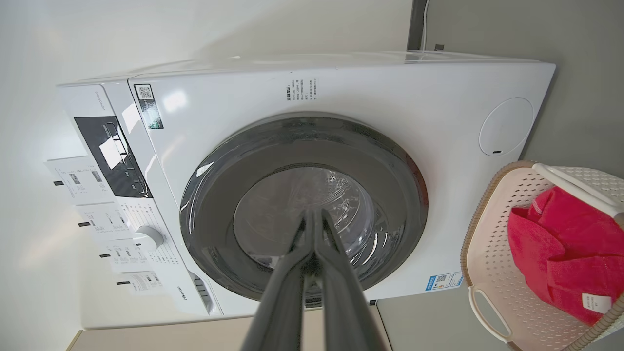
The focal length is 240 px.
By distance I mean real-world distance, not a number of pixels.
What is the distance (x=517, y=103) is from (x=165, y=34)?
3.181 feet

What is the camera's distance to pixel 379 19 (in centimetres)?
78.2

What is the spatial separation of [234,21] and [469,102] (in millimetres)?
730

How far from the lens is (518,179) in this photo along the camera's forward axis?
38.1 cm

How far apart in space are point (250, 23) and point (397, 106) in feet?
2.07

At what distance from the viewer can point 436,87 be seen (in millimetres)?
377

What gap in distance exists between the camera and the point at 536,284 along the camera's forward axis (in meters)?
0.39

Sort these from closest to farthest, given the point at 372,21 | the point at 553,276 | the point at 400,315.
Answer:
the point at 553,276 → the point at 372,21 → the point at 400,315

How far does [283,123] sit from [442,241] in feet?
1.57

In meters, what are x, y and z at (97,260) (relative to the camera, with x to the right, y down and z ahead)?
(-1.123, 0.446, 1.209)

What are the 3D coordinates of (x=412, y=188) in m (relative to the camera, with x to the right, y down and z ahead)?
(0.187, 0.022, 0.430)

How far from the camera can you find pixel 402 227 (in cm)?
48.5

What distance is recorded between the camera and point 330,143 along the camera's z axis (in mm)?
372

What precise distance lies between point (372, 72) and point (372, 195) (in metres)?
0.21

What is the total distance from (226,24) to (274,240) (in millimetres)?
700

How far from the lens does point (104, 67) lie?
778 mm

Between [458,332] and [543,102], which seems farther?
[458,332]

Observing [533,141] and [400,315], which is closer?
[533,141]

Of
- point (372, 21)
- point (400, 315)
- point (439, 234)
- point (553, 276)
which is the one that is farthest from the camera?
point (400, 315)

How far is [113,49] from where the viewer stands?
2.483ft

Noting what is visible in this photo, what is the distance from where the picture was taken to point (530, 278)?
39.5 centimetres

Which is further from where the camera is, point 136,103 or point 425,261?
point 425,261

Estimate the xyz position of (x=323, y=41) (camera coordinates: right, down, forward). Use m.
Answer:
(0.048, -0.461, 0.800)
